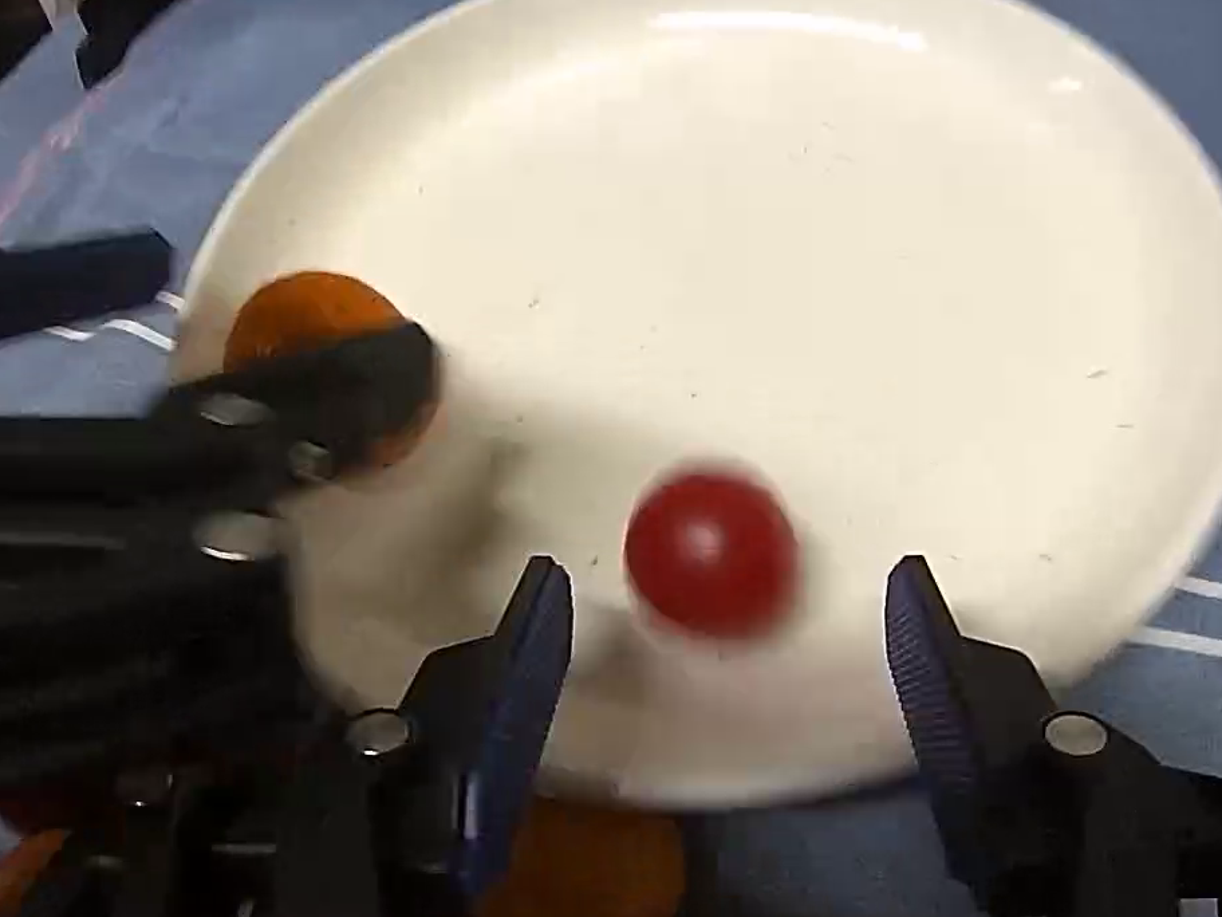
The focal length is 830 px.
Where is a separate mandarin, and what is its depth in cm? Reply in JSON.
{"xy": [588, 893], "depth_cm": 10.0}
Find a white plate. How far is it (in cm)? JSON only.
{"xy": [848, 227], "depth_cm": 21.0}
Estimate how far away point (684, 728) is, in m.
0.127
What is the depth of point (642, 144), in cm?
23.5
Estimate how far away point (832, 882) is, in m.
0.122
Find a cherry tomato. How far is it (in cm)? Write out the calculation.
Position in the image: (708, 547)
Edges: (626, 538), (797, 566)
Size in pixels = sqrt((797 - 626)^2 + (566 - 538)^2) = 173 px
True size: about 3.0 cm
Depth = focal length * true size / size in pixels = 830 * 3.0 / 173 = 14.4 cm
